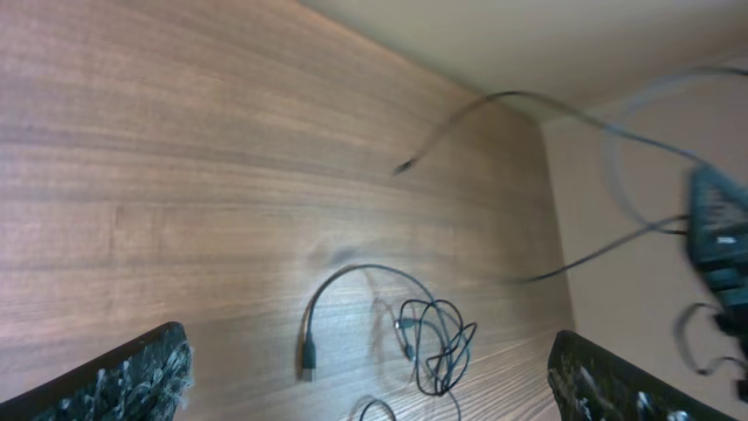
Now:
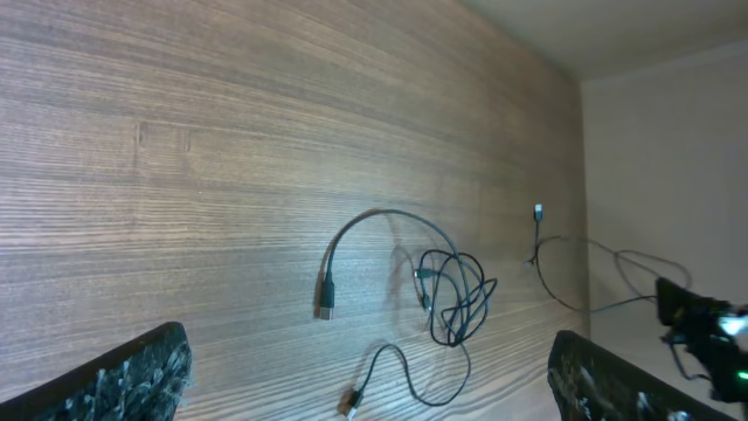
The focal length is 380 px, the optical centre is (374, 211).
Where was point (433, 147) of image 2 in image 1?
[403, 200]
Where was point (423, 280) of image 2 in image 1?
[405, 330]
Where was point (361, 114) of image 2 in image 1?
[331, 175]
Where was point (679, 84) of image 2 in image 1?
[628, 121]
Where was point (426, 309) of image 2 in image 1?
[410, 359]
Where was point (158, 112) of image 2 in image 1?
[133, 195]
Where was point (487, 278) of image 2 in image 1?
[467, 323]
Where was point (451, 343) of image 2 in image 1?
[438, 392]
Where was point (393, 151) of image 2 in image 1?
[364, 207]
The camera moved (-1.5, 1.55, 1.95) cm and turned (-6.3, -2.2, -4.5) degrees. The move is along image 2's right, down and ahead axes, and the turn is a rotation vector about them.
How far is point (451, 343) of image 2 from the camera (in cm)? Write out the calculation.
In image 1: (438, 392)
Lens distortion: small
With the camera's turn undone = (438, 392) rotated by (6.3, 2.2, 4.5) degrees = (438, 349)
Shift in x = 438 - 451 = -13 px
Pixels from centre = 438 - 374 = 64 px
Depth = (focal length × move right - pixels from centre × move ahead) / shift = (380 × (-1.5) - 64 × 1.95) / (-13) = (-570 - 124.8) / (-13) = -694.8 / (-13) = 53.4 cm
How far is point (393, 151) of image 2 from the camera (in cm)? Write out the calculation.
In image 1: (364, 207)
Lens distortion: small
With the camera's turn undone = (364, 207) rotated by (6.3, 2.2, 4.5) degrees = (381, 165)
Shift in y = 165 - 151 = 14 px
Pixels from centre = 165 - 211 = -46 px
Depth = (focal length × move down - pixels from centre × move ahead) / shift = (380 × 1.55 - (-46) × 1.95) / 14 = (589 - (-89.7)) / 14 = 678.7 / 14 = 48.5 cm
